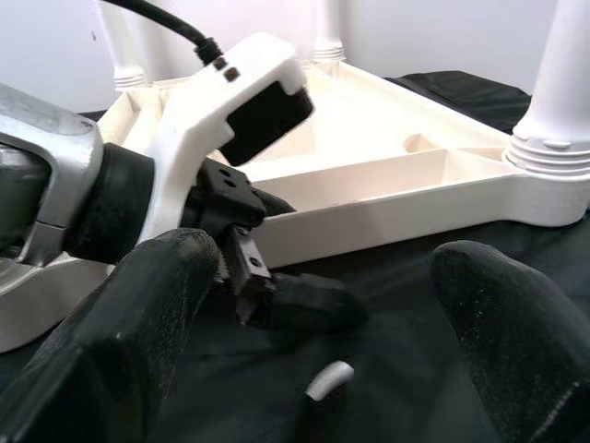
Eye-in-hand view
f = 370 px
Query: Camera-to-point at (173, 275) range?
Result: 72 mm
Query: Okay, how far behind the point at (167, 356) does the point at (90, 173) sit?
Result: 65 mm
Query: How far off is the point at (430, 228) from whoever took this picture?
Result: 238 mm
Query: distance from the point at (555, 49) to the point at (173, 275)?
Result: 243 mm
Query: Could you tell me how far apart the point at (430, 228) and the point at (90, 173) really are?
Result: 191 mm
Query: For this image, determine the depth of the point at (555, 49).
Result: 211 mm
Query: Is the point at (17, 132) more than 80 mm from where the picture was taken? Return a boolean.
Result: true
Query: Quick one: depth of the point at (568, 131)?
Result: 220 mm
